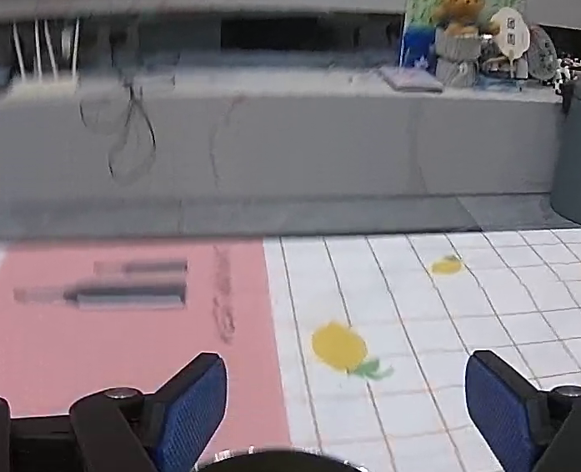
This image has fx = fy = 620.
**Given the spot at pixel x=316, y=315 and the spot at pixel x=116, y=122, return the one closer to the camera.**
The spot at pixel x=316, y=315.

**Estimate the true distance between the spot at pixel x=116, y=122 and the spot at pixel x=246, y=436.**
1.233 m.

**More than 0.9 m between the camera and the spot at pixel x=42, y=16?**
Yes.

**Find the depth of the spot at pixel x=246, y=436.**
0.430 m.

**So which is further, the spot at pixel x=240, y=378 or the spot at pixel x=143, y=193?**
The spot at pixel x=143, y=193.

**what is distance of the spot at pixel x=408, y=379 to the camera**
0.487 m.

